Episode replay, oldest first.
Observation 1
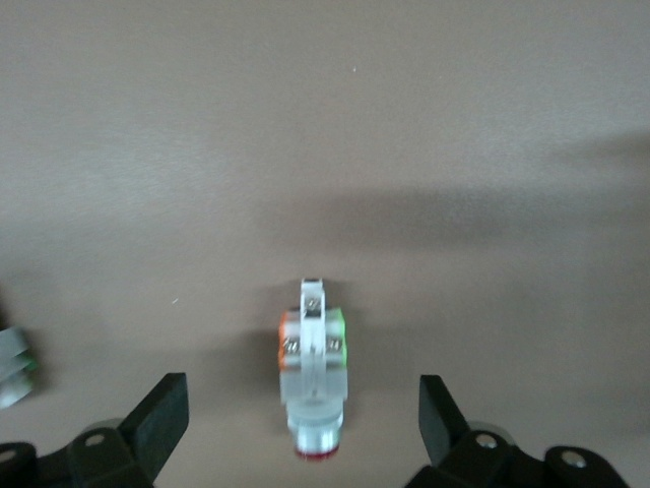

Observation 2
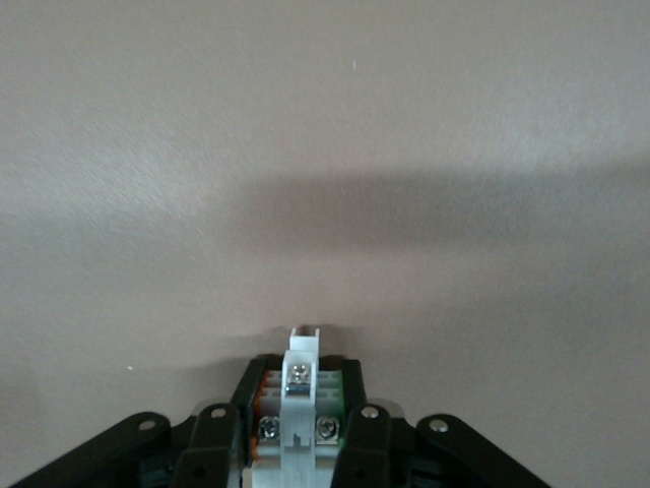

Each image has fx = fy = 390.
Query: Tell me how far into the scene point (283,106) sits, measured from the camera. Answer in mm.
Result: 148 mm
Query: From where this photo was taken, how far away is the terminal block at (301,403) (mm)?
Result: 128 mm
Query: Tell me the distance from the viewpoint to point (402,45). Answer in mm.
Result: 148 mm
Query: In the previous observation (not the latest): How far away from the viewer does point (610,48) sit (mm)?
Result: 199 mm
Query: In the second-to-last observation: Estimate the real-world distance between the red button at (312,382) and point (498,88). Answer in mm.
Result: 171 mm
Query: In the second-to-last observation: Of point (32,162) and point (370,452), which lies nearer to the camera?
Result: point (32,162)
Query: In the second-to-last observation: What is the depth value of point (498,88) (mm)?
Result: 199 mm
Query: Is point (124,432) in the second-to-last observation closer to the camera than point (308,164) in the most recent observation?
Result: yes
